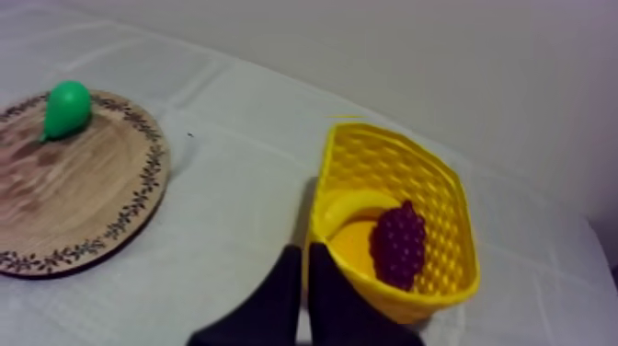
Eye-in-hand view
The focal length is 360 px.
delta depth pixel x=510, y=184 vs the yellow basket near x=431, y=198, in centimetres? Roughly is fine. Answer: 23
Tell me if pixel x=152, y=105 is farther away than pixel x=28, y=168. Answer: yes
whether pixel x=44, y=153 is farther from the viewer than pixel x=584, y=74 Answer: no
